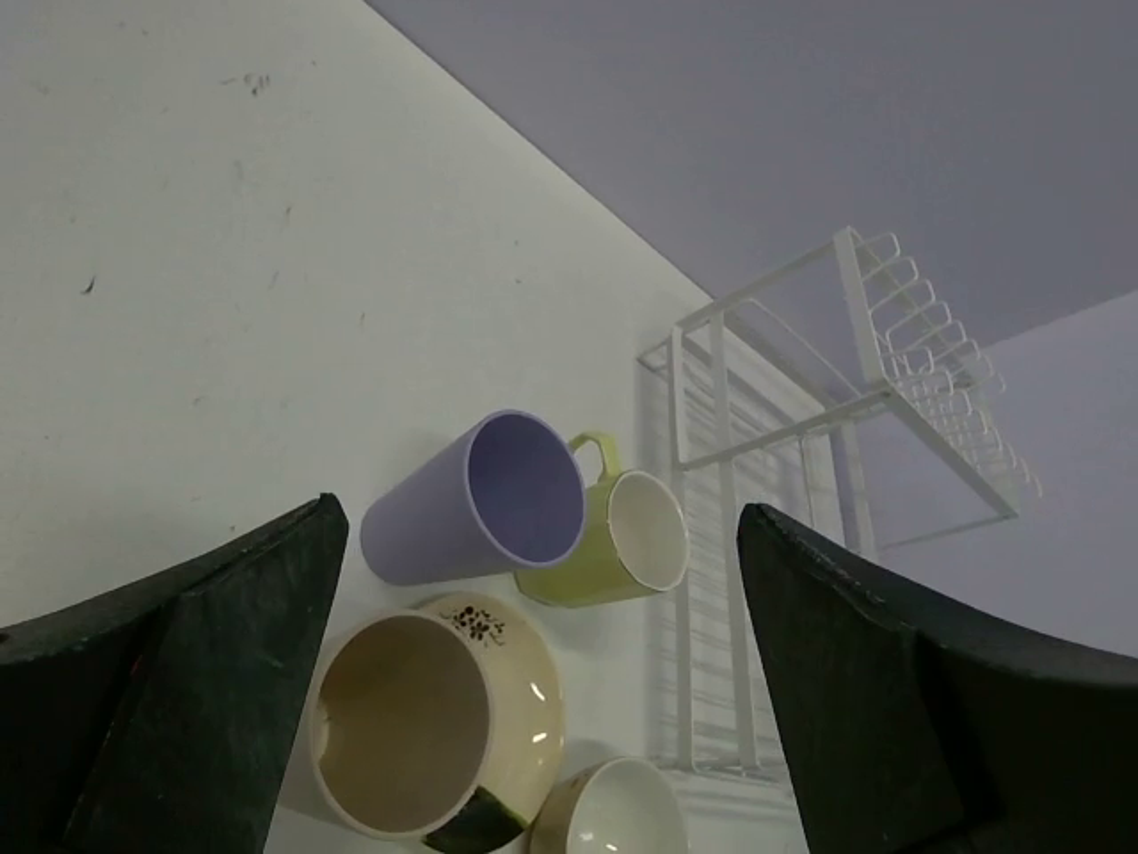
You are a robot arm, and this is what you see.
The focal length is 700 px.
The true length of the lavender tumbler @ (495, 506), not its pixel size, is 13.3cm.
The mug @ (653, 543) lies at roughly 49.4cm from the camera.
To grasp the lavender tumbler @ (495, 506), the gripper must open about 7.6cm.
